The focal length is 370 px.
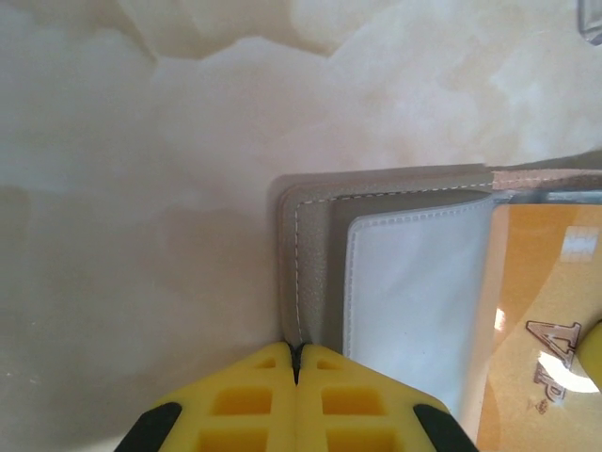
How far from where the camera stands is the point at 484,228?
9.9 cm

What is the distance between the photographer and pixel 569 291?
0.347ft

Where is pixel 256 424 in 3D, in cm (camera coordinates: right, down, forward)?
(-0.6, 3.1, 5.8)

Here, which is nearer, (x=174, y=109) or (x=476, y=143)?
(x=174, y=109)

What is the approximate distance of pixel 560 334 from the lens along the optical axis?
110mm

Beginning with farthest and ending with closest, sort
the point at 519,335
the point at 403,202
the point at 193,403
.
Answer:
the point at 519,335 → the point at 403,202 → the point at 193,403

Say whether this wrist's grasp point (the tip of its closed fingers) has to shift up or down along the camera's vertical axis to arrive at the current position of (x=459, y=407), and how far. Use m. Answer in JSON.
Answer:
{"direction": "down", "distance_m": 0.022}

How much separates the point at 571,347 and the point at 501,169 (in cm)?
6.0

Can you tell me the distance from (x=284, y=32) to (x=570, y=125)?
8.6cm

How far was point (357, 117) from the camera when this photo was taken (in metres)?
0.083

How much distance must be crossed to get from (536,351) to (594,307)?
2.0 centimetres

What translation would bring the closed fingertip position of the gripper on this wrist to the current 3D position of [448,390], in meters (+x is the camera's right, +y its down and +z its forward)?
(0.045, 0.014, 0.016)

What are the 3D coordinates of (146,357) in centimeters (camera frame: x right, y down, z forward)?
(-3.4, 2.9, 8.3)

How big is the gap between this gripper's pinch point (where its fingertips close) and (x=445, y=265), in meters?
0.046

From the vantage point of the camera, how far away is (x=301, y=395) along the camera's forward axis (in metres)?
0.066

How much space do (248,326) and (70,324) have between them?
38mm

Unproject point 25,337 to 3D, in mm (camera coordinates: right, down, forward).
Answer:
(-54, 22, 74)

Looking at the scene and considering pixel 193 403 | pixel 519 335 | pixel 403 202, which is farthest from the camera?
pixel 519 335

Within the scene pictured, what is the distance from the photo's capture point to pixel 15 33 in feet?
0.196

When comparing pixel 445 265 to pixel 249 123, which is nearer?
pixel 249 123

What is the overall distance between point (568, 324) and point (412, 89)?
0.085 metres

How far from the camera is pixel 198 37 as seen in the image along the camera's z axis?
0.068m

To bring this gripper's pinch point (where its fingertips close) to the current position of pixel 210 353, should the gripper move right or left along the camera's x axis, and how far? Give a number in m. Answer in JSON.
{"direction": "left", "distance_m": 0.021}

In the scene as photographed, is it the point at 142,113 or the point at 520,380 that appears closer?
the point at 142,113

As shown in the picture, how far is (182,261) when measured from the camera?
0.260 feet

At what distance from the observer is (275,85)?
0.075 meters
